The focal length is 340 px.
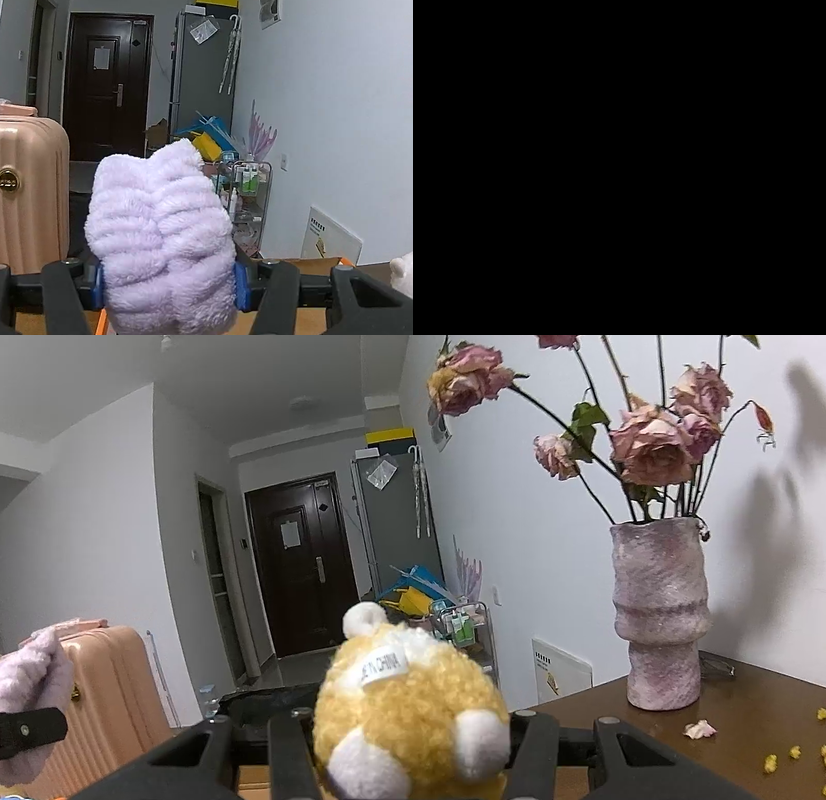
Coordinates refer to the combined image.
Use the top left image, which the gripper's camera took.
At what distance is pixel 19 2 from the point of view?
235.8cm

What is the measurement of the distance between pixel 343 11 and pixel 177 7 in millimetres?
3580

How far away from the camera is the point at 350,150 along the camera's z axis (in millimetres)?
1262

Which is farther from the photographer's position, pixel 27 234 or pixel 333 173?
pixel 333 173

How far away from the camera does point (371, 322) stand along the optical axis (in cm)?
6.5

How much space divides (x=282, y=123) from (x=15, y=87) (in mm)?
2313

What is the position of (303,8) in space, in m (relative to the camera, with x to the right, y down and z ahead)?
(0.550, -0.865, 1.649)

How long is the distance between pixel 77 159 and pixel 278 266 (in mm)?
4831

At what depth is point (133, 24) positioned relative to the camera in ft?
14.127

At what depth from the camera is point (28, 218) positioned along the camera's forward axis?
1.078ft

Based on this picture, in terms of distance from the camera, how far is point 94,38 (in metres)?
4.239

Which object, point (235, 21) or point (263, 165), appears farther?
point (235, 21)

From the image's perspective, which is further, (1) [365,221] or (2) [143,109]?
(2) [143,109]

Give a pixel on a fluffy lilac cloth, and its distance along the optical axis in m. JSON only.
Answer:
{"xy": [161, 237], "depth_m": 0.121}

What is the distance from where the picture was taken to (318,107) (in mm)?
1534

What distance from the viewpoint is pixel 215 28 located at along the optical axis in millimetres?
2833

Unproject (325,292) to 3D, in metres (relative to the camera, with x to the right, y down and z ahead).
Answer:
(0.039, 0.040, 0.098)

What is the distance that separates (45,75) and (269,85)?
2.710m
